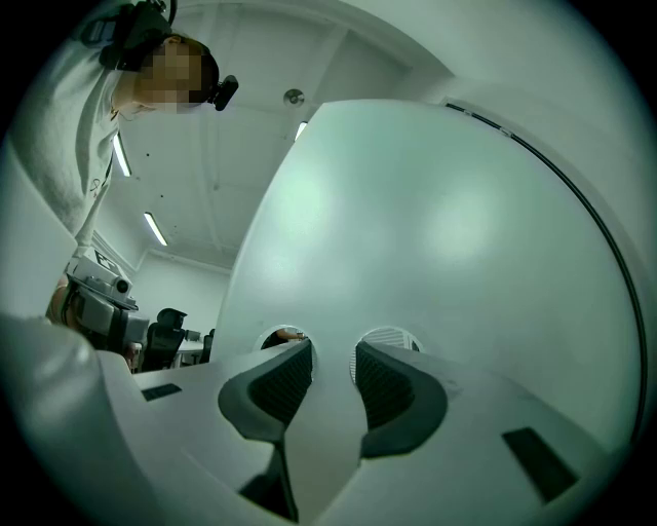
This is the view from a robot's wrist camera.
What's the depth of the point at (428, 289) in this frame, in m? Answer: 0.117 metres
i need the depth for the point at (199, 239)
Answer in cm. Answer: 309.2 centimetres
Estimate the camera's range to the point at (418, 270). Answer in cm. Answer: 12.2 centimetres
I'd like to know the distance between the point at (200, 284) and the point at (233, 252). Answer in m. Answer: 1.211 metres
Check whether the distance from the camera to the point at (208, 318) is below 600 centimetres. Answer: yep
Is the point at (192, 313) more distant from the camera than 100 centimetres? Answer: yep
